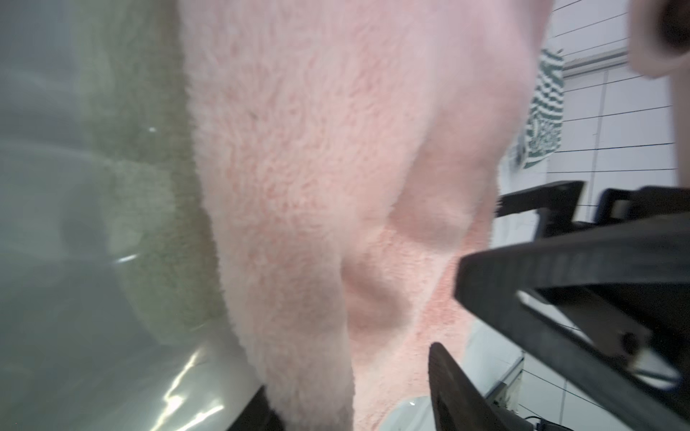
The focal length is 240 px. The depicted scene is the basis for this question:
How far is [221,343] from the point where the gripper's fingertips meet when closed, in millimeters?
57

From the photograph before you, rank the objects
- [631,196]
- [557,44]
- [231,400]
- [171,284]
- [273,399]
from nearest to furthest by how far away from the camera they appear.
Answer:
1. [273,399]
2. [171,284]
3. [231,400]
4. [631,196]
5. [557,44]

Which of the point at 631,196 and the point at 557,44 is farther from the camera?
the point at 557,44

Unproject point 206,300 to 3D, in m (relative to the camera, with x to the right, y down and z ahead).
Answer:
(-0.059, 0.032, 0.097)

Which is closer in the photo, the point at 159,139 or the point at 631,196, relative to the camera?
the point at 159,139

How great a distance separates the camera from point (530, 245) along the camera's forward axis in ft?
0.230

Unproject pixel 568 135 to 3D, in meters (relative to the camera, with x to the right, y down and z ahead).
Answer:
(0.569, -0.199, 0.642)

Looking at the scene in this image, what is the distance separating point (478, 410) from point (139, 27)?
0.141 m

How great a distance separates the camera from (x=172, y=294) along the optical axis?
0.088 meters

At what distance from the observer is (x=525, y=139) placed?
1.233 feet

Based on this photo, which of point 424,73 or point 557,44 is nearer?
point 424,73

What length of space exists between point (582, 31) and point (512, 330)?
75.9 centimetres

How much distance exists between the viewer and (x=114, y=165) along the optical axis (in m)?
0.074

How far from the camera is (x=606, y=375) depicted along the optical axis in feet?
0.206

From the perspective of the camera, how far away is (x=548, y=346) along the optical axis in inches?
2.63

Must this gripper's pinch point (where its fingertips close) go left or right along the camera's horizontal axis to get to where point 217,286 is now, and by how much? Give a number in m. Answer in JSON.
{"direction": "left", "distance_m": 0.056}

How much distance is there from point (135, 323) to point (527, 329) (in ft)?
0.406

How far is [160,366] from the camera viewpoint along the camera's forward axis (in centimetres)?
8.8

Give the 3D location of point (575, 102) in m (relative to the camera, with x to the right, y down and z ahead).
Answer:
(0.590, -0.284, 0.644)

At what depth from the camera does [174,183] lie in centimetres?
8.5

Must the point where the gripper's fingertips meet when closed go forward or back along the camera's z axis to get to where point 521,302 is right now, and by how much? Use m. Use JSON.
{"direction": "back", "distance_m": 0.026}

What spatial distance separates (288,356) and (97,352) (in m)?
0.065

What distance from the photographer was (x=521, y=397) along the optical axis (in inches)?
23.85

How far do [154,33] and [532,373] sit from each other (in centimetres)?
84.0

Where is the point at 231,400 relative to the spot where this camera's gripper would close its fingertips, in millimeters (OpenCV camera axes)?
(-55, 27, 13)

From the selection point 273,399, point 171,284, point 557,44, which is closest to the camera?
point 273,399

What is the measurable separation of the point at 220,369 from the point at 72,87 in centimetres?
10.4
